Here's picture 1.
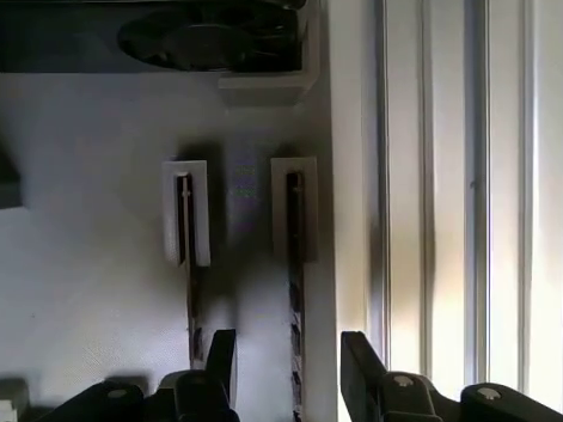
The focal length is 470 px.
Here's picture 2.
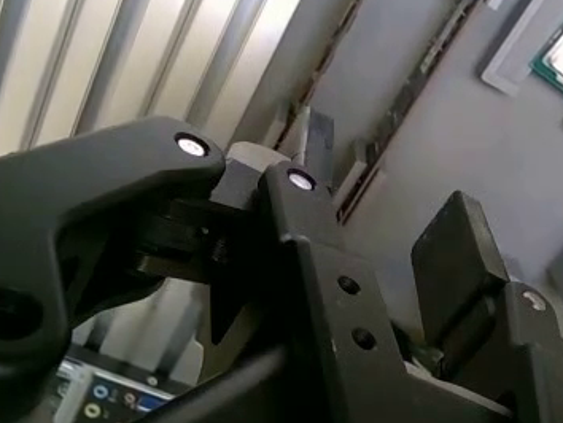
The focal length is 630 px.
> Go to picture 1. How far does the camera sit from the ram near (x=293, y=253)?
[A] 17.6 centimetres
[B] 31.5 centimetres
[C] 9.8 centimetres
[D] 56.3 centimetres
A
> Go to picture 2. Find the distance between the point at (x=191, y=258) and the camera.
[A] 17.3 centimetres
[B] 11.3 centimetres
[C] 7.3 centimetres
B
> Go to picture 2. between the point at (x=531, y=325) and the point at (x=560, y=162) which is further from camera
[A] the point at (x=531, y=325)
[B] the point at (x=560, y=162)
B
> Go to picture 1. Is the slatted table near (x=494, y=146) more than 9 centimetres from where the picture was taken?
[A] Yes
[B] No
A
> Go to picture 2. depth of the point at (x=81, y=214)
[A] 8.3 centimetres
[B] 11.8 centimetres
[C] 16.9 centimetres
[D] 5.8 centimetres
A
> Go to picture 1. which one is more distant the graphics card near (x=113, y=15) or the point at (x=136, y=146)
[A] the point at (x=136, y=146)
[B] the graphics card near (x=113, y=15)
A
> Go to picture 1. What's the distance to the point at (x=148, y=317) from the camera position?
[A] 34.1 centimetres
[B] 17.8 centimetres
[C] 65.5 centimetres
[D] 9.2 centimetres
B
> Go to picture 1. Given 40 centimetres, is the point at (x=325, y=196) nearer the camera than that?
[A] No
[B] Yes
B
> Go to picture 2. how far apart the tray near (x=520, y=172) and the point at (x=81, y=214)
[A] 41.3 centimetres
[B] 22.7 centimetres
B
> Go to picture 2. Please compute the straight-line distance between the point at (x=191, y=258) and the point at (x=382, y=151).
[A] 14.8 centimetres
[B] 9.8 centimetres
A
